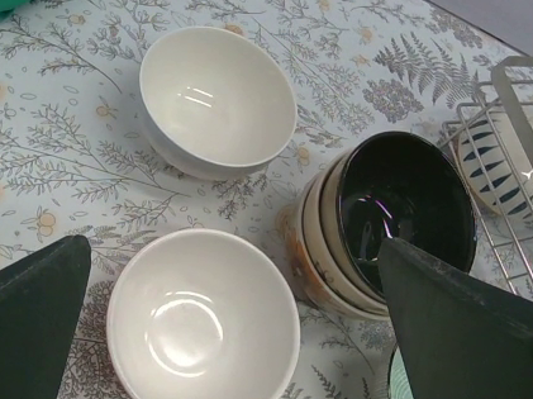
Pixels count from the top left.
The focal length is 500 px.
Relative distance to fingertips: is the black-inside bowl at pixel [401, 190] or the white bowl at pixel [201, 310] closer? Answer: white bowl
